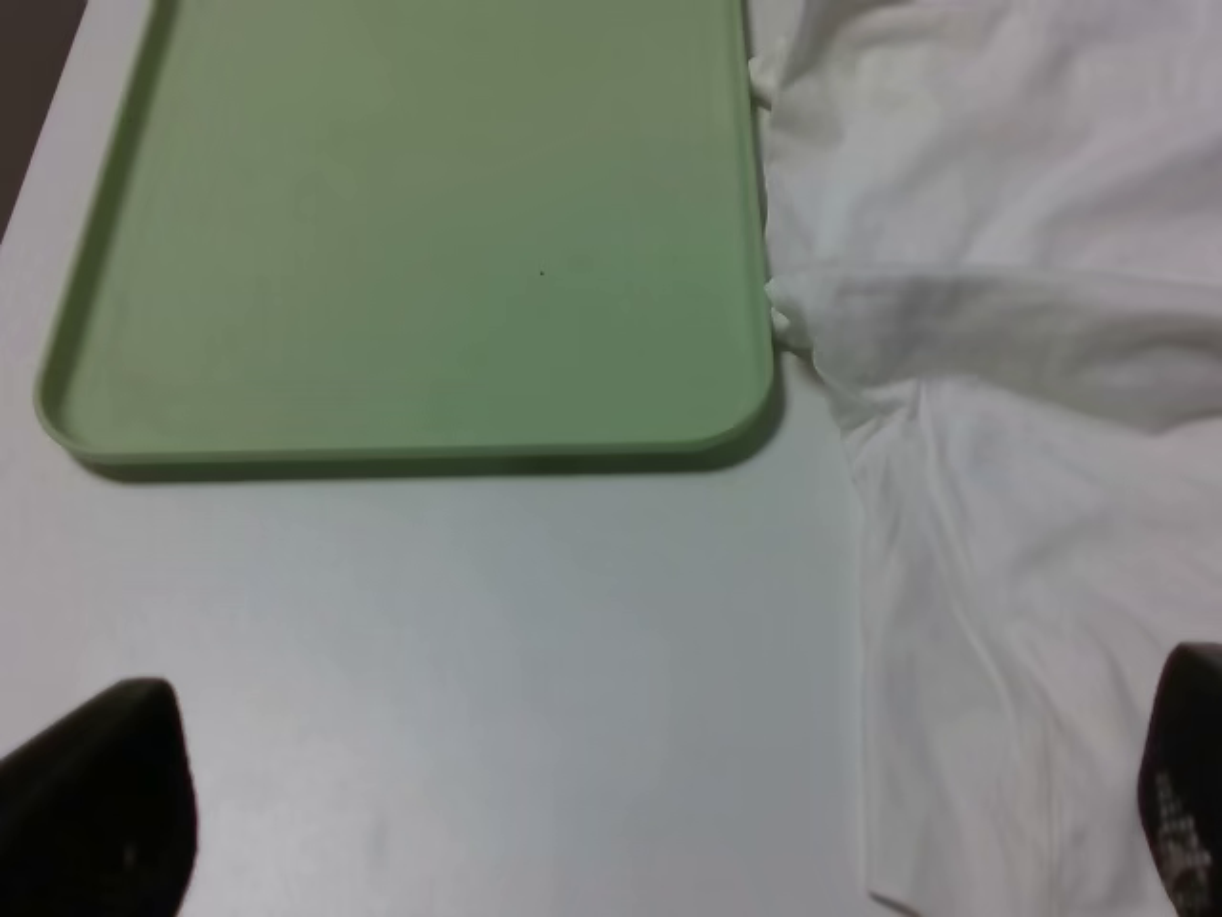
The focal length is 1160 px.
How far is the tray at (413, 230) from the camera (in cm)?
44.4
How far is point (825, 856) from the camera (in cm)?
33.1
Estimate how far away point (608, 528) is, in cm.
38.5
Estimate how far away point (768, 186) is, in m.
0.459
